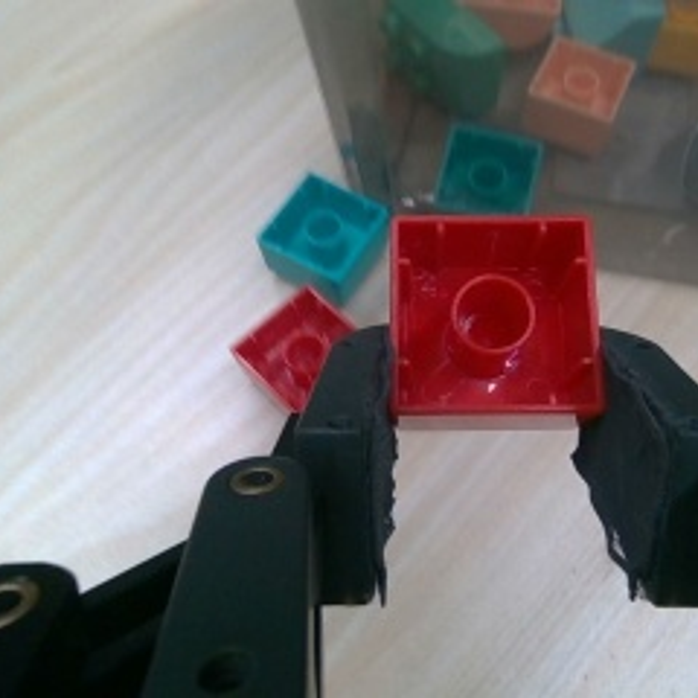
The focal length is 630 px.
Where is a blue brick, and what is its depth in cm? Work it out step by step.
Pixel: (321, 239)
Endpoints: (276, 214), (373, 262)
Apparent span = sqrt((373 - 276)^2 + (262 - 214)^2) = 108 px
True span ≈ 3.6 cm
Distance = focal length * true span / apparent span = 630 * 3.6 / 108 = 21.0 cm
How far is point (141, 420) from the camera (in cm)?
20.3
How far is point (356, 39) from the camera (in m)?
0.148
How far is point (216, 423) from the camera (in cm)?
20.3
